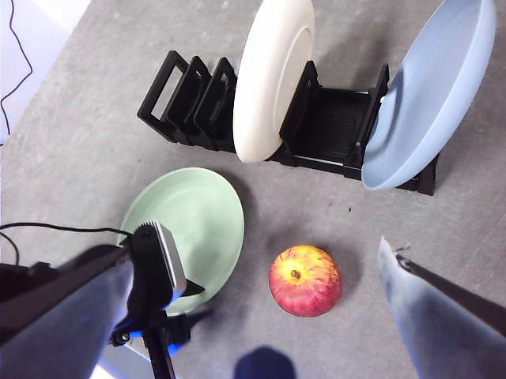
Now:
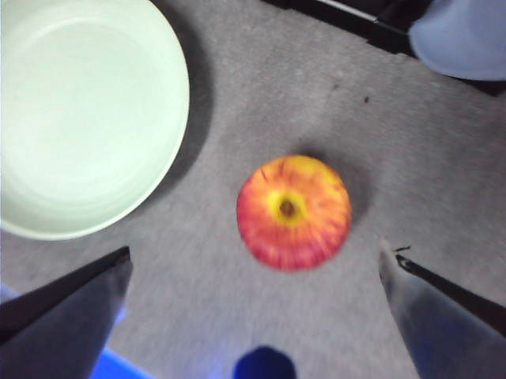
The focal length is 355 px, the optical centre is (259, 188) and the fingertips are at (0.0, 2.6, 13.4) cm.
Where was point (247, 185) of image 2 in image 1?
[272, 265]
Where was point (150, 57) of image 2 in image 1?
[223, 203]
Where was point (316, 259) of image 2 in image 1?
[313, 301]
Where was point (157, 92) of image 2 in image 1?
[227, 222]
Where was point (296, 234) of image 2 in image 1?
[300, 287]
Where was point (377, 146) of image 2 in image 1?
[360, 236]
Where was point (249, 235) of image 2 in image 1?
[274, 293]
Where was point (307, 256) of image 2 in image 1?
[307, 300]
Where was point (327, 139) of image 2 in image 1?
[329, 236]
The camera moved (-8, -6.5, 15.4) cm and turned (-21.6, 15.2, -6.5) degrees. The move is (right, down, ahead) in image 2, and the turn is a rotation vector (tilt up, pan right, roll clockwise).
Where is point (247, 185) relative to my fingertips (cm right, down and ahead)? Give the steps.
Match in image 1: (272, 265)
Lens distortion: small
With the camera's turn undone = (272, 265) rotated by (21.6, -15.2, 6.5) degrees = (174, 125)
Shift in x = 174 - 247 = -73 px
Pixels from centre = 174 - 259 = -85 px
Depth = (focal length · move right - pixels from centre · move ahead) / shift = (355 · (-8) - (-85) · 15.4) / (-73) = (-2840 - (-1309)) / (-73) = -1531 / (-73) = 21.0 cm
Right of the camera = (x - centre x) · depth / focal length = (247 - 259) · 21.0 / 355 = -0.7 cm
Down from the camera = (y - centre y) · depth / focal length = (185 - 188) · 21.0 / 355 = -0.2 cm
Offset = (right, down, depth) - fingertips = (-0.7, -0.2, 21.0) - (0.0, 2.6, 13.4) = (-0.7, -2.8, 7.6) cm
If I closed now, would that point be between the fingertips? no
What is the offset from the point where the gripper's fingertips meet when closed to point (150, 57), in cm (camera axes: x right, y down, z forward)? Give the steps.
Match in image 1: (223, 203)
Lens distortion: small
With the camera's turn undone = (223, 203) rotated by (21.6, -15.2, 6.5) degrees = (123, 49)
Shift in x = 123 - 150 = -27 px
Pixels from centre = 123 - 259 = -136 px
Depth = (focal length · move right - pixels from centre · move ahead) / shift = (355 · (-8) - (-136) · 15.4) / (-27) = (-2840 - (-2094.4)) / (-27) = -745.6 / (-27) = 27.6 cm
Right of the camera = (x - centre x) · depth / focal length = (150 - 259) · 27.6 / 355 = -8.5 cm
Down from the camera = (y - centre y) · depth / focal length = (57 - 188) · 27.6 / 355 = -10.2 cm
Offset = (right, down, depth) - fingertips = (-8.5, -10.2, 27.6) - (0.0, 2.6, 13.4) = (-8.5, -12.8, 14.2) cm
If I closed now, would that point be between the fingertips? no
